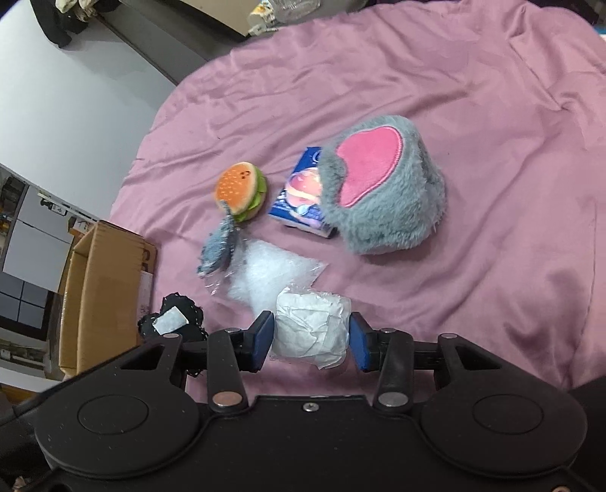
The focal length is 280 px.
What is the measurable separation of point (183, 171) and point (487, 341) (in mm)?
413

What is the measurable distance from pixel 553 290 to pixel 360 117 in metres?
0.215

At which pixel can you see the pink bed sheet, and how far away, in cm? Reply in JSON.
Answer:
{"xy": [474, 95], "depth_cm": 19.8}

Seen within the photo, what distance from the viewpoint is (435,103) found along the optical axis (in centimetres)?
21.2

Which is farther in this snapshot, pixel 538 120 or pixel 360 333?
pixel 538 120

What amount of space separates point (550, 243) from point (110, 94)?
5.663ft

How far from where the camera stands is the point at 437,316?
155 mm

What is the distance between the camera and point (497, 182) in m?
0.168

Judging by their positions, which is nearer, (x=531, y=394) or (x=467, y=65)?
(x=531, y=394)

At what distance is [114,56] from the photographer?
975mm

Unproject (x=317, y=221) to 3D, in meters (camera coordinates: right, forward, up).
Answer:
(0.005, 0.199, 0.020)

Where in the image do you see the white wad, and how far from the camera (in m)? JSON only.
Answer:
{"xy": [311, 329], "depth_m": 0.125}

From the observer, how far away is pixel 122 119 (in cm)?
115.6

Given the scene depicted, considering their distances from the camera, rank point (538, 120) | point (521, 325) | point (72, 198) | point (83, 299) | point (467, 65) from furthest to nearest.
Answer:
point (72, 198) > point (83, 299) > point (467, 65) > point (538, 120) > point (521, 325)

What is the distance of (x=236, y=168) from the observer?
251mm

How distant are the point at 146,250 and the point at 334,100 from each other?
0.959ft

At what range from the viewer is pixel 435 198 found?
156mm

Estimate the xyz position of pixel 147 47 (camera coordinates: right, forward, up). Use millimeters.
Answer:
(-894, 1046, 1101)

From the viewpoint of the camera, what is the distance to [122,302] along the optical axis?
0.901 feet
